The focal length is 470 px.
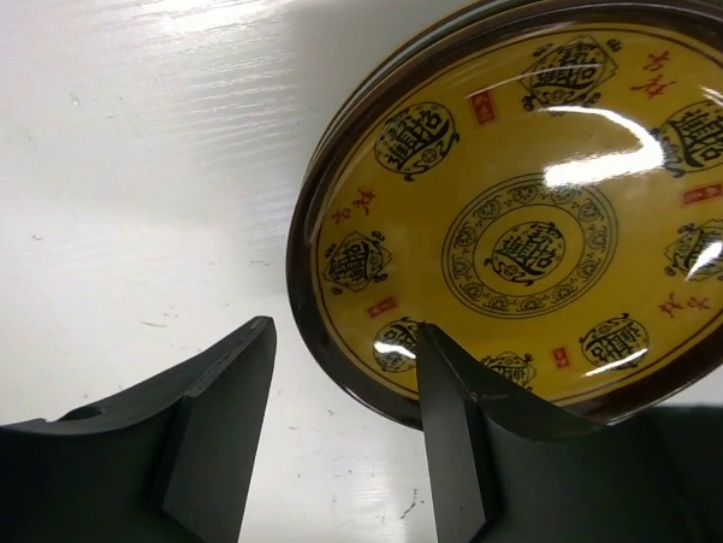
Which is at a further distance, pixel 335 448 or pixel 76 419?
pixel 335 448

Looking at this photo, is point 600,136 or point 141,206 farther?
point 141,206

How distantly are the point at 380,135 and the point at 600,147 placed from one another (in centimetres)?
6.1

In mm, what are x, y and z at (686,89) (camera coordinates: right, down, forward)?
(80, -45, 116)

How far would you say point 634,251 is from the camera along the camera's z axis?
5.85 inches

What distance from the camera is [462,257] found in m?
0.150

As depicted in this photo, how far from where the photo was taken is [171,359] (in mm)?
223

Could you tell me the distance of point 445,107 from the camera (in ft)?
0.389

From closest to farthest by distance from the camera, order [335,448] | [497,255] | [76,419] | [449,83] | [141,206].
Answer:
[76,419] < [449,83] < [497,255] < [141,206] < [335,448]

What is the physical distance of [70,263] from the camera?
0.190 meters

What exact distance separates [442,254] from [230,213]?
0.078 metres

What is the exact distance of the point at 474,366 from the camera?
102mm

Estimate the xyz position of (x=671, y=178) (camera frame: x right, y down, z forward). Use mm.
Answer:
(89, -26, 134)

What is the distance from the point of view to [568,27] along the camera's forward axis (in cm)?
10.5

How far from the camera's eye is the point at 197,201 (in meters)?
0.169

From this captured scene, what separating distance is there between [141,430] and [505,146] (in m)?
0.110

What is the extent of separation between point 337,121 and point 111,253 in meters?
0.118

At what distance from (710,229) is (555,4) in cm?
8.7

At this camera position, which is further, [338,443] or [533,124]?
[338,443]

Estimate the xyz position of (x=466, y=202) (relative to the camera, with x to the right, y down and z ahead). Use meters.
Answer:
(0.031, -0.020, 0.139)

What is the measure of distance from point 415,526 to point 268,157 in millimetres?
271

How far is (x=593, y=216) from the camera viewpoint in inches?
5.59

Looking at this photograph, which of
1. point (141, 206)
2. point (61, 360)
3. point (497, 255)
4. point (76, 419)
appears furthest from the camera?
point (61, 360)
